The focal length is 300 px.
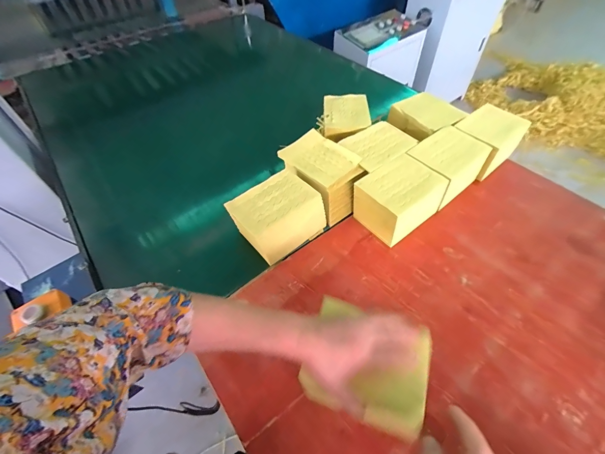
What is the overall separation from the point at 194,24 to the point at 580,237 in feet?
6.258

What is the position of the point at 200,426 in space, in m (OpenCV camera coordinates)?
(-0.397, 0.781, 1.163)

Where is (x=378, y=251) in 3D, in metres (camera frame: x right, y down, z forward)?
(0.162, 0.052, 0.639)

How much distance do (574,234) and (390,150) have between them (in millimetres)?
432

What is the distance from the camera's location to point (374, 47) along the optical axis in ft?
5.327

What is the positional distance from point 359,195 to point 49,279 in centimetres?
63.9

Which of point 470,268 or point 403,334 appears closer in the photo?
point 403,334

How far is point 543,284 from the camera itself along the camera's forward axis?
1.887 feet

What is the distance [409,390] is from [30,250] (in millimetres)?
1133

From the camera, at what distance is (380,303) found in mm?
563

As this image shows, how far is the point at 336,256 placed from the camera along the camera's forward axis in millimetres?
634

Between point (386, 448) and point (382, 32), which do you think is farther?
point (382, 32)

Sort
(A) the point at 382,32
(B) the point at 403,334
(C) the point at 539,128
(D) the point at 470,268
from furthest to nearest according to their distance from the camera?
(C) the point at 539,128, (A) the point at 382,32, (D) the point at 470,268, (B) the point at 403,334

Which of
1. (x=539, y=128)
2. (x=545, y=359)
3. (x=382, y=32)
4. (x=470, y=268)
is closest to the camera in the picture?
(x=545, y=359)

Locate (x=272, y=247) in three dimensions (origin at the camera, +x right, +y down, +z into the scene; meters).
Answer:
(-0.060, 0.040, 0.591)

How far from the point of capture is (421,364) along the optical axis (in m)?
0.392

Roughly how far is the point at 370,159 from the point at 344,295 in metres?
0.305

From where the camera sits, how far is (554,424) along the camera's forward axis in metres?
0.436

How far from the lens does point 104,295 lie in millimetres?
319

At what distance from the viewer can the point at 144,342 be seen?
12.62 inches

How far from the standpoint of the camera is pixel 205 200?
86.52 inches

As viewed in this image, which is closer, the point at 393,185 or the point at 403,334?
the point at 403,334

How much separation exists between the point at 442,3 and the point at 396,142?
166.8 cm
